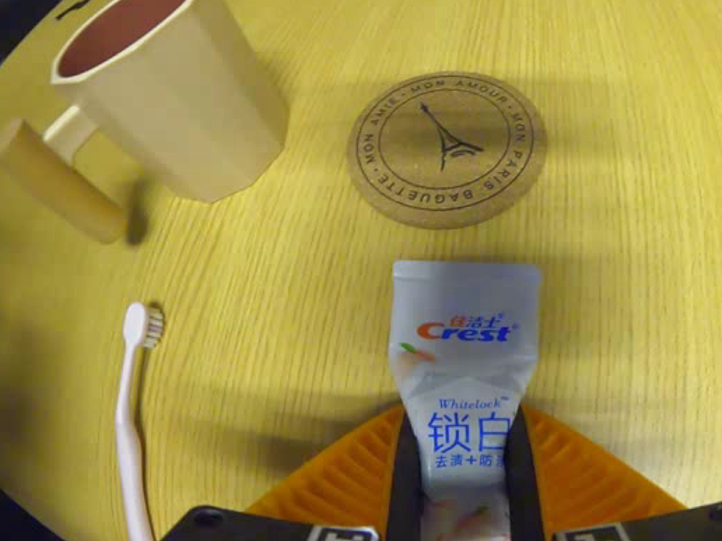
(1) What's the depth to the white toothpaste tube at (463, 378), in mm?
Solution: 128 mm
(2) Which of point (400, 425) or point (183, 420) is the shorter distance from the camera?
Solution: Point (400, 425)
(3) How far is the white toothpaste tube at (463, 378) away from the cup at (165, 85), in mm?
Solution: 150 mm
(4) Which one is more in the foreground, point (605, 502) or point (298, 474)?
Solution: Point (605, 502)
(5) Tell me: the cup at (165, 85) or point (270, 508), which is nearer the camera?
Solution: Point (270, 508)
(6) how far between point (270, 508) and point (403, 443)
Use mm.
Solution: 46 mm
(7) distance from camera to point (598, 308), in mm?
Solution: 148 mm
(8) Point (400, 425) and point (183, 420): distance, in mm?
Solution: 108 mm
